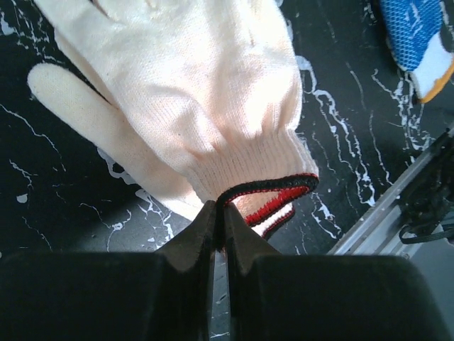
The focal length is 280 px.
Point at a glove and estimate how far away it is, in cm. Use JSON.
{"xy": [201, 74], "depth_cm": 16.2}
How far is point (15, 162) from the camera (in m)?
0.162
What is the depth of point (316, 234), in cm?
26.8
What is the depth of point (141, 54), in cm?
15.5
